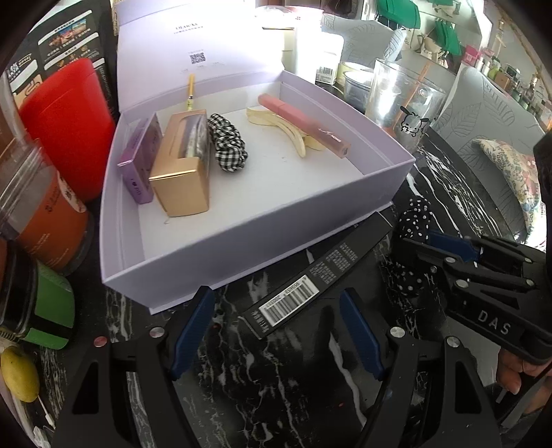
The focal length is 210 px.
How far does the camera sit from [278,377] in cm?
10.7

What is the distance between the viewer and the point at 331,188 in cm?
10.8

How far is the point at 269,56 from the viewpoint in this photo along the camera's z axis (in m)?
0.218

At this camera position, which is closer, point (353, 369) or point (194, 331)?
point (194, 331)

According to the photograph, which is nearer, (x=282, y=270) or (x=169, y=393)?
(x=169, y=393)

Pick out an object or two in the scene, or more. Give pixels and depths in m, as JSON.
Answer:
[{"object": "lavender box", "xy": [242, 234], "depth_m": 0.102}, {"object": "black carton", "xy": [311, 286], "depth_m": 0.126}]

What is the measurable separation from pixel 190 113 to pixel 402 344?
0.232m

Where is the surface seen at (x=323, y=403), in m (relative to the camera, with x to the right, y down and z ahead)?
(0.030, 0.106, 0.098)

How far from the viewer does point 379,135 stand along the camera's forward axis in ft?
0.509

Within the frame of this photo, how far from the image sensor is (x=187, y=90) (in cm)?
19.7

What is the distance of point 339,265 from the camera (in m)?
0.130

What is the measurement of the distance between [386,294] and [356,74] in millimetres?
354

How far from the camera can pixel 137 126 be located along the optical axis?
15.2 cm

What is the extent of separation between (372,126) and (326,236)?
0.360ft

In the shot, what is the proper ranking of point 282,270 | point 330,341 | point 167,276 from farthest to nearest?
1. point 282,270
2. point 330,341
3. point 167,276

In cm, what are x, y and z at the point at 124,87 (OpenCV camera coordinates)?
(-18.8, -18.3, 16.5)

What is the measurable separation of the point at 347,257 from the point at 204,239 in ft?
0.295

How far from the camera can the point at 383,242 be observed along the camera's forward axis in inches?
6.26
